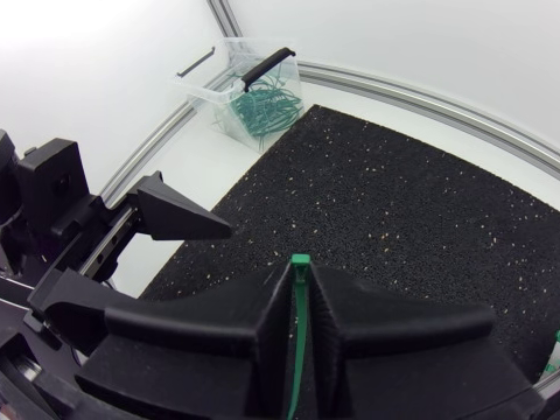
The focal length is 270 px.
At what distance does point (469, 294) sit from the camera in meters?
0.264

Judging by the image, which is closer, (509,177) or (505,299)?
(505,299)

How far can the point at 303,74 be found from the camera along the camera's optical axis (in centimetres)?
61.3

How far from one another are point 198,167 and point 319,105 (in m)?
0.300

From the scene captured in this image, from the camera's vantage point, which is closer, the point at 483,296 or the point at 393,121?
the point at 483,296

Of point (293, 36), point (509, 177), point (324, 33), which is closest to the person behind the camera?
point (509, 177)

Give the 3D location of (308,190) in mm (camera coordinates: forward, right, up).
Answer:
(432, 47, 31)

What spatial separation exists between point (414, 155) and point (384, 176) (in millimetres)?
69

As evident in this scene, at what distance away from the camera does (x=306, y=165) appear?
462mm

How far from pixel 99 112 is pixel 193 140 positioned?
0.281 m

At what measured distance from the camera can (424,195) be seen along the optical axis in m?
0.356

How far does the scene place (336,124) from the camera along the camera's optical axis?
19.26 inches

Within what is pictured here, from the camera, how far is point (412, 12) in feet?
1.042

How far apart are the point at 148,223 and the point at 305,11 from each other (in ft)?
1.827

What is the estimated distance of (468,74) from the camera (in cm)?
33.6

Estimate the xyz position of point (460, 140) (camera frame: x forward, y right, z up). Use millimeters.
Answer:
(392, 327, 125)

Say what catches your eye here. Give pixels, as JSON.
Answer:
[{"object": "transparent bin", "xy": [246, 90]}]

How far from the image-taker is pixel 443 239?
0.314m
